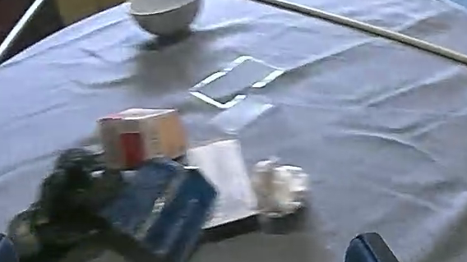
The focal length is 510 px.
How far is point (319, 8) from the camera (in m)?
0.691
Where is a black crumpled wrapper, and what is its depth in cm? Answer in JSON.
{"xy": [68, 195], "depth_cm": 41.1}
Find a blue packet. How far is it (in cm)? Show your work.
Pixel: (167, 212)
Edge pixels: (117, 191), (200, 237)
Size in the image = sqrt((200 - 117)**2 + (237 - 191)**2) = 95 px
Actual size ~ 7.7 cm
Depth = focal length * actual size / size in the image = 510 * 7.7 / 95 = 41.3 cm
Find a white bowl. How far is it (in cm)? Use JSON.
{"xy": [168, 8], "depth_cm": 68.3}
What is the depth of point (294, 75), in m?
0.568
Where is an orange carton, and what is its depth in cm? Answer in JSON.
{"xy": [142, 135], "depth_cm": 42.7}
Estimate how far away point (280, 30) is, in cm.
66.7
